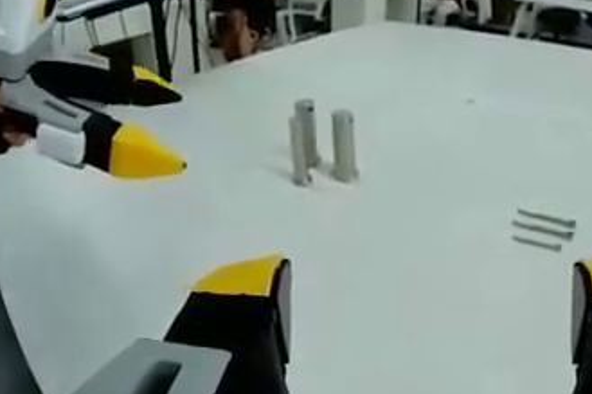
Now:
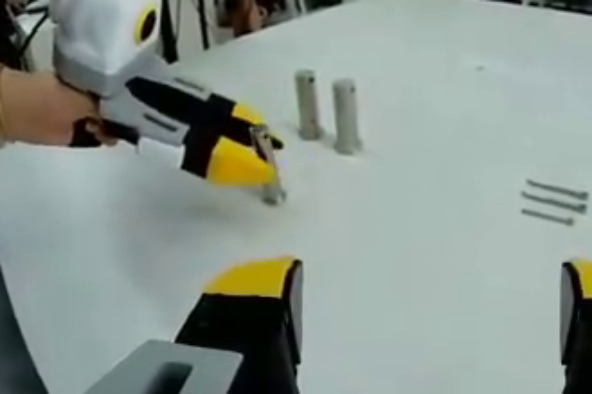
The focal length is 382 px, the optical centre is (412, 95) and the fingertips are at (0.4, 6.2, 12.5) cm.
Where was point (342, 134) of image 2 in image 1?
[340, 162]
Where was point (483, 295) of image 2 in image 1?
[476, 316]
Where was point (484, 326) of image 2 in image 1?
[479, 343]
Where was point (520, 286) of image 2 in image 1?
[512, 307]
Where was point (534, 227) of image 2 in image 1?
[524, 253]
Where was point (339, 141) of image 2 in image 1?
[336, 169]
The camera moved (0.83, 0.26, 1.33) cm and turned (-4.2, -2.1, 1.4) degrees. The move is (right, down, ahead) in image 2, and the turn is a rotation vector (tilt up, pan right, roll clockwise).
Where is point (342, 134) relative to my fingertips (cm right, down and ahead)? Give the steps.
Same point in image 1: (340, 162)
Lens distortion: too large to triangulate
Depth by eye ≈ 33.5 cm
Right of the camera ≈ -6.3 cm
Down from the camera ≈ 3.4 cm
From the fingertips = (right, down, depth) − fingertips = (-6.3, 3.4, 33.5) − (0.4, 6.2, 12.5) = (-6.7, -2.8, 21.0) cm
If I closed now, would that point be between the fingertips? no
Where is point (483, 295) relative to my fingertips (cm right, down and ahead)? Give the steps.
Same point in image 1: (476, 316)
Lens distortion: too large to triangulate
Depth by eye ≈ 19.8 cm
Right of the camera ≈ 4.1 cm
Down from the camera ≈ 11.7 cm
From the fingertips = (right, down, depth) − fingertips = (4.1, 11.7, 19.8) − (0.4, 6.2, 12.5) = (3.7, 5.5, 7.3) cm
If I closed now, would that point be between the fingertips? no
